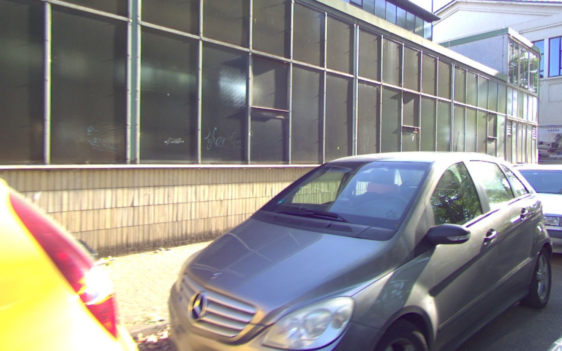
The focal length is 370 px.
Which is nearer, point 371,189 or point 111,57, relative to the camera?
point 371,189

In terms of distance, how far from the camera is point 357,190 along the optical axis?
424 cm

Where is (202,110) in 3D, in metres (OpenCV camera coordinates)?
(-1.24, -0.98, 5.76)

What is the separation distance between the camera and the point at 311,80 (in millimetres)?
7391

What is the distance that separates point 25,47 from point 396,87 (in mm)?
7980

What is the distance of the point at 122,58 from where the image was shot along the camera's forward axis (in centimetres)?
481

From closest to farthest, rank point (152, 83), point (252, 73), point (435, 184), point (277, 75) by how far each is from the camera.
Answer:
1. point (435, 184)
2. point (152, 83)
3. point (252, 73)
4. point (277, 75)

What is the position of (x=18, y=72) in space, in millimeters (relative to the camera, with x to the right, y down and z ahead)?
(-3023, -1143, 4113)

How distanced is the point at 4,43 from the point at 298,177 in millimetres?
3629

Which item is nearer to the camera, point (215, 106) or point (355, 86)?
point (215, 106)

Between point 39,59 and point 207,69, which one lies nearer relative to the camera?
point 39,59

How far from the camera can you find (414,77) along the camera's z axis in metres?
10.0

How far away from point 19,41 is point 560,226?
7.41 meters

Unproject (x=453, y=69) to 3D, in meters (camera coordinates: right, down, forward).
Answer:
(5.34, -3.17, 11.50)

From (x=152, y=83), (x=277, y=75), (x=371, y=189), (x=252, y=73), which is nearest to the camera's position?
(x=371, y=189)

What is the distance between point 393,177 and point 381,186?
0.23 metres

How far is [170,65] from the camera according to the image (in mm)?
5298

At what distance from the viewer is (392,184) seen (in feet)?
13.0

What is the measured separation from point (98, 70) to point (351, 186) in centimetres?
351

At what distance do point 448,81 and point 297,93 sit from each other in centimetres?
647

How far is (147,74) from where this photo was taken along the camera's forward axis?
5105 millimetres

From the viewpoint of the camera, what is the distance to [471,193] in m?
3.26

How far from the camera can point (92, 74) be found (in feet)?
15.3
